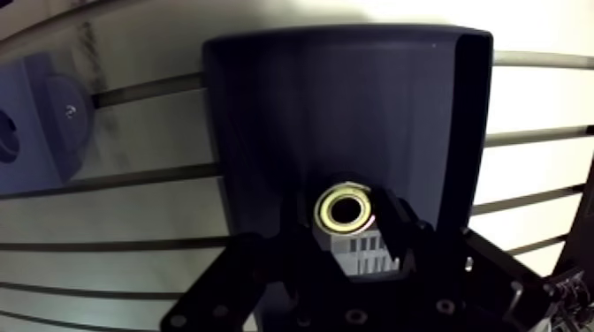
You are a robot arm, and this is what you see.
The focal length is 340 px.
1. the open dark tray at (292, 124) or the point at (146, 308) nearer to camera
The open dark tray at (292, 124)
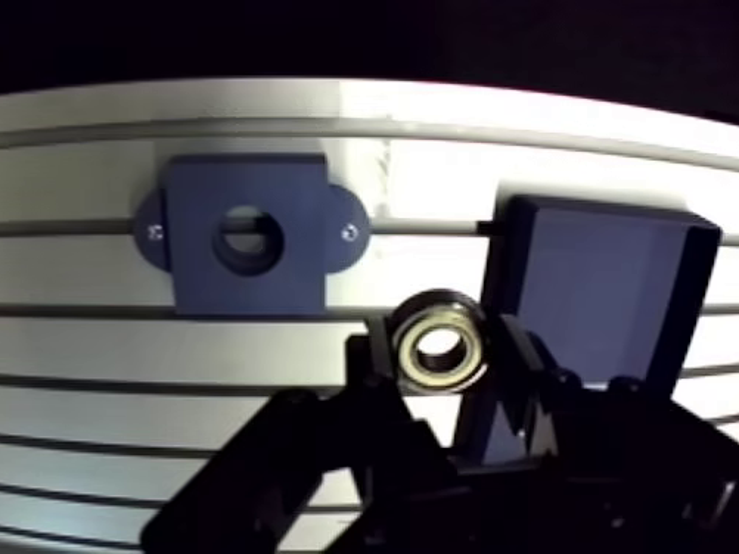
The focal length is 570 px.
2. the housing at (252, 288) or the bearing at (440, 352) nearer to camera
The bearing
